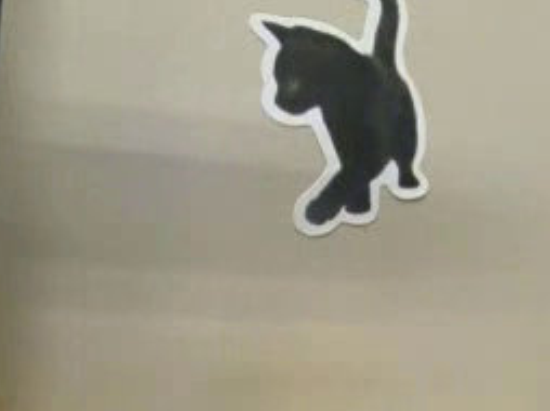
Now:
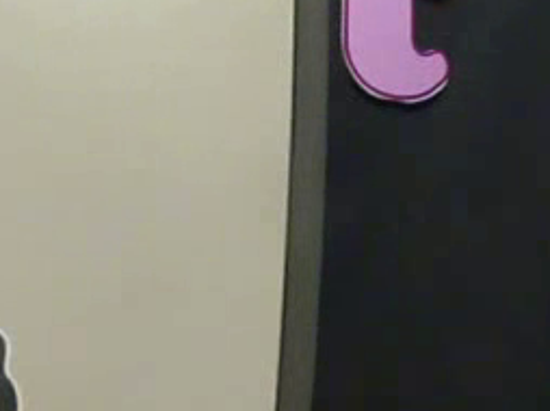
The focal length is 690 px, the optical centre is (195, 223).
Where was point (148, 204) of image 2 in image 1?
out of view
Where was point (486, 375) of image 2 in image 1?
out of view
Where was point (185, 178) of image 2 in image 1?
out of view
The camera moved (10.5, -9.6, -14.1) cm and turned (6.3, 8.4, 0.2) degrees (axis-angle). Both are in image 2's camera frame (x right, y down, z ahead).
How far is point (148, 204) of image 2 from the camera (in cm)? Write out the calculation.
In image 1: out of view, so can't triangulate
Estimated depth ≈ 29.7 cm
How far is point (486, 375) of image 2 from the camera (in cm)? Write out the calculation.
In image 1: out of view, so can't triangulate
Estimated depth ≈ 84.2 cm
